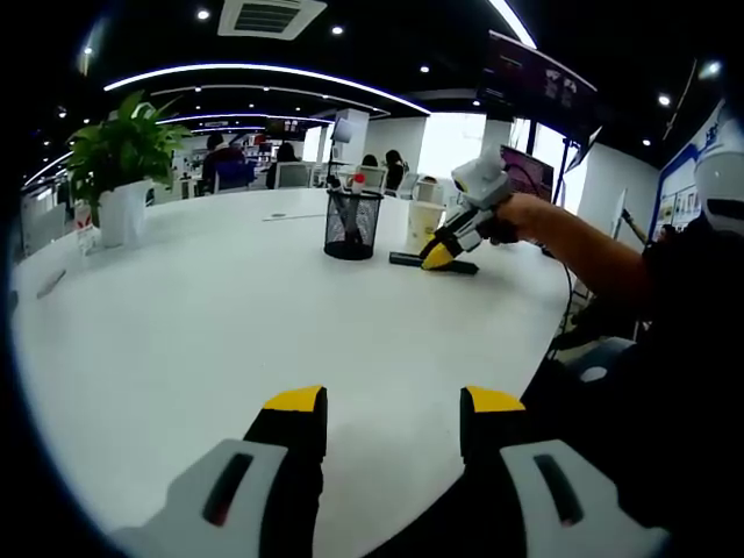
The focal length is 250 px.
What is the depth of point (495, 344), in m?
0.23
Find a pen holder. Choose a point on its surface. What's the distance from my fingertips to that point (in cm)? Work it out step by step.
Where the fingertips would meet: at (383, 377), depth ~ 12.4 cm
Pen holder: at (352, 214), depth ~ 33.8 cm
Forward = object depth - fingertip depth = 33.8 - 12.4 = 21.4 cm
Right of the fingertips ~ -4.7 cm
Down from the fingertips ~ -14.8 cm
Total distance = sqrt(forward**2 + right**2 + down**2) = sqrt(21.4**2 + (-4.7)**2 + (-14.8)**2) = 26.4 cm
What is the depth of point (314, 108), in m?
5.22
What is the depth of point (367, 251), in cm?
37.7
